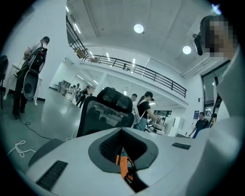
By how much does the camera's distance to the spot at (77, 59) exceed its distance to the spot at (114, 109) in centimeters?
about 222 cm
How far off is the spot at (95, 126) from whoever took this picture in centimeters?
about 43 cm
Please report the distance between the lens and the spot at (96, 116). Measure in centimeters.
about 46 cm
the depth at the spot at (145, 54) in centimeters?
about 326 cm
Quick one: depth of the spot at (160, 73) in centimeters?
about 318 cm
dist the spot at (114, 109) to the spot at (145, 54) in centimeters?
about 444 cm
